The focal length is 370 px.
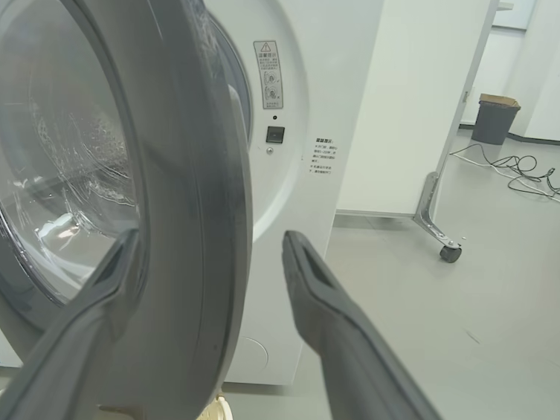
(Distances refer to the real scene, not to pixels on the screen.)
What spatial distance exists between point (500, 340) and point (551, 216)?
3.483ft

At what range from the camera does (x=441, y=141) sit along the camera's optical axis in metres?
1.270

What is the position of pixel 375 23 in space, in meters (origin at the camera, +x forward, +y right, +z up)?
(0.421, 0.107, 0.209)

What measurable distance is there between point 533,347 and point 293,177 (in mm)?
789

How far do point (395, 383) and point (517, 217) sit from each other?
1.873 m

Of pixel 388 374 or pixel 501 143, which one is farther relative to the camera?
pixel 501 143

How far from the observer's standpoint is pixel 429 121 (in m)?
1.226

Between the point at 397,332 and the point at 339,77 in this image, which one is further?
the point at 397,332

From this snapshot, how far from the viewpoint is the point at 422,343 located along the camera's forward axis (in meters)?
0.888

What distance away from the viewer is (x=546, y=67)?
10.141 ft

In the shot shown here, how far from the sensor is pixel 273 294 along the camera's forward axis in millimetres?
574

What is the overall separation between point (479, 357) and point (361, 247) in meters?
0.450

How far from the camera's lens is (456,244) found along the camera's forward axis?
4.036 feet

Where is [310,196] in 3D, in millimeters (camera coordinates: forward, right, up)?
(507, 39, 17)

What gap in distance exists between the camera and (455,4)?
3.510 ft

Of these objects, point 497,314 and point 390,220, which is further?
point 390,220

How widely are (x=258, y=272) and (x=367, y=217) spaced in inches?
38.63

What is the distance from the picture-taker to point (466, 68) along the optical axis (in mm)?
1172

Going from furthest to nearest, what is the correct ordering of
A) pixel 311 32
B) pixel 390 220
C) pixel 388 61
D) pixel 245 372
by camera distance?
pixel 390 220, pixel 388 61, pixel 245 372, pixel 311 32

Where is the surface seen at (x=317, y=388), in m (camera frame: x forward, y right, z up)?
(0.709, 0.064, -0.326)

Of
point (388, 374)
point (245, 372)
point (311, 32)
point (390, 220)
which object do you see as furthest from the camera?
point (390, 220)

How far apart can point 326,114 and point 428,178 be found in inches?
38.02

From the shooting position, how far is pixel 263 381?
66.0 cm
